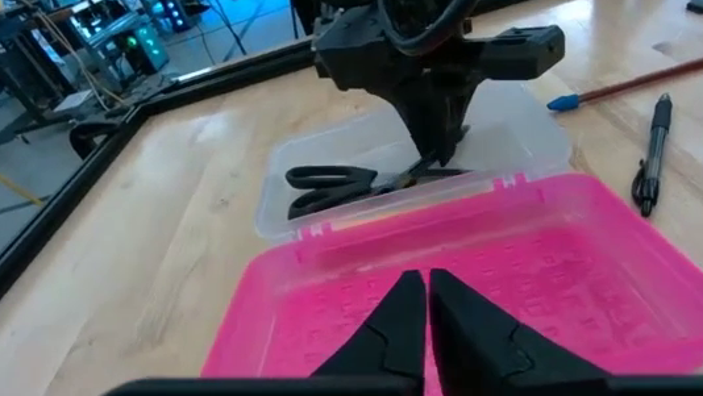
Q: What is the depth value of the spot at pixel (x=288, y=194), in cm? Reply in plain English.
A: 36.9 cm.
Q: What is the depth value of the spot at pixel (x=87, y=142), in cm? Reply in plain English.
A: 64.5 cm.
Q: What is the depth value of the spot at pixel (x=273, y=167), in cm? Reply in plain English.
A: 39.5 cm.
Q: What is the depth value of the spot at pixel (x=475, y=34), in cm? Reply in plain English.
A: 56.1 cm.
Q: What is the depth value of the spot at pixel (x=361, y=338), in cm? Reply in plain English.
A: 6.9 cm.
